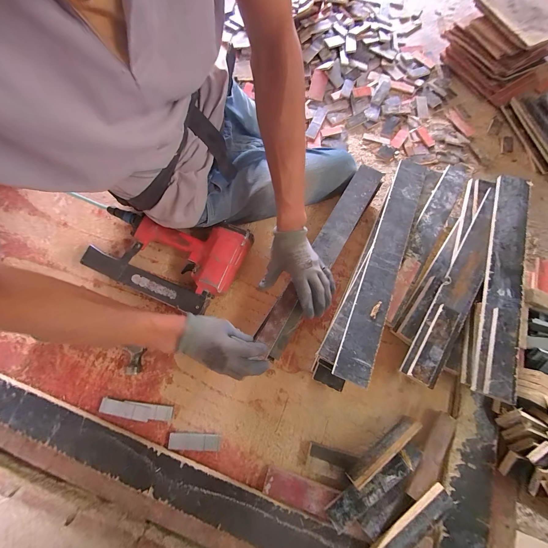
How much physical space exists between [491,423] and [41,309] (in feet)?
2.642

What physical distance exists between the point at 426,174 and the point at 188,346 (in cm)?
63.3

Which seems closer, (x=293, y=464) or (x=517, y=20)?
(x=293, y=464)

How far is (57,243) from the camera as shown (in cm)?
56.8

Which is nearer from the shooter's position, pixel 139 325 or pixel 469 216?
pixel 139 325

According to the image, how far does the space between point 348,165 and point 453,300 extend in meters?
0.395

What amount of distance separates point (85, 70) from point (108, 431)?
0.579 meters

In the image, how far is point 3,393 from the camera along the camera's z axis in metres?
0.490

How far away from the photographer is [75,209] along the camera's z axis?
0.607 metres

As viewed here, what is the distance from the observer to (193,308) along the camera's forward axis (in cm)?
49.2

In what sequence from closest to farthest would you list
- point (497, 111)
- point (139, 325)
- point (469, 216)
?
1. point (139, 325)
2. point (469, 216)
3. point (497, 111)

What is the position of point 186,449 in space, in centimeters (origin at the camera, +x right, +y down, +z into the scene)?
(-17.2, 34.6, 46.3)

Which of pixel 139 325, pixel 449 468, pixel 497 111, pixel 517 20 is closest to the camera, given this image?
pixel 139 325

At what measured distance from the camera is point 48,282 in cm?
31.8

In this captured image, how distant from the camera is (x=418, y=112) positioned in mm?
1568

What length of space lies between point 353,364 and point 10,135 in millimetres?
491

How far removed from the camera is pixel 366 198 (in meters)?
0.575

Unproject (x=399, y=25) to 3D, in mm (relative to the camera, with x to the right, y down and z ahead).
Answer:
(962, -1908, 1807)

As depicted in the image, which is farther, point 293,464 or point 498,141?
point 498,141

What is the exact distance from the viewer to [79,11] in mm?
146

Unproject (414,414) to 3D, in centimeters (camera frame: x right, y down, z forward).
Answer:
(29.1, 28.9, 48.6)

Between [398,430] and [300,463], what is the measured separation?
0.661 feet

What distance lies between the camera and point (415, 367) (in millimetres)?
462
